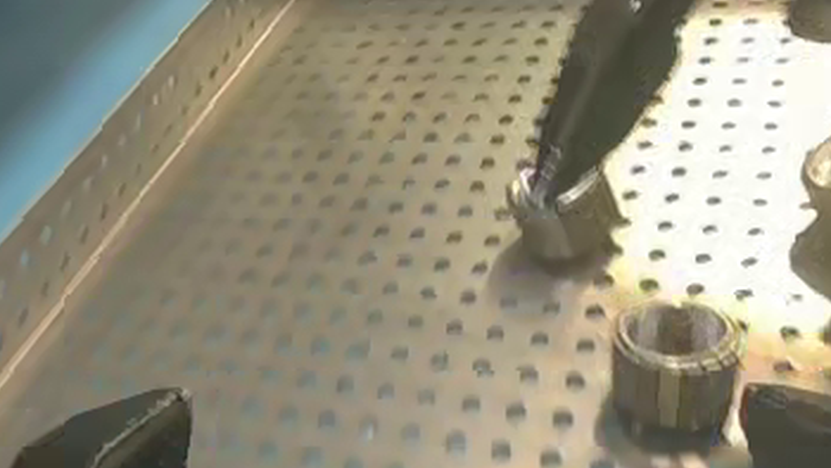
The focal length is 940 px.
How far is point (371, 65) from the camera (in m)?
0.440
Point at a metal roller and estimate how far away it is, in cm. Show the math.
Pixel: (677, 355)
Edge pixels: (613, 367), (737, 367)
Apparent span = 737 − 613 = 124 px
Real span ≈ 3.3 cm
Distance from the camera = focal length × real span / apparent span = 940 × 3.3 / 124 = 25.0 cm
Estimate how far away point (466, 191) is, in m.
0.362
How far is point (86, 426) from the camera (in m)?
0.089
